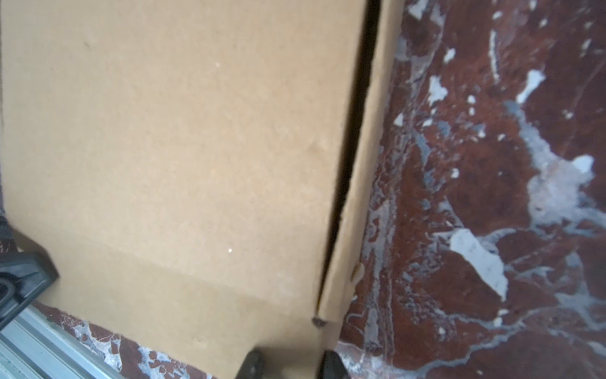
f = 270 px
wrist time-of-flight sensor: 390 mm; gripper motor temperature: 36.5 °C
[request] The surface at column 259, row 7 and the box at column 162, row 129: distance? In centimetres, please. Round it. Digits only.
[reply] 5
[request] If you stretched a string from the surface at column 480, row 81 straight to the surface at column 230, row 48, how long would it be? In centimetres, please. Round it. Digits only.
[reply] 9
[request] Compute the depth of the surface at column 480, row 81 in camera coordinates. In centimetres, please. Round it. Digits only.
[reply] 10
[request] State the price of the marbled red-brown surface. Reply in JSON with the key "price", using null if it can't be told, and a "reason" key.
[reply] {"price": null, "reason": "The price can't be told from the photo."}
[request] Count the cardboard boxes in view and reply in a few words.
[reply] One cardboard box
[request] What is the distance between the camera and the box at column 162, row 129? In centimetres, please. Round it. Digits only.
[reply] 9
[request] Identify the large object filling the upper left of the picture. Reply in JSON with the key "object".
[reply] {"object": "brown cardboard box"}
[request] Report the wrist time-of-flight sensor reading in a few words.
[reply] 390 mm
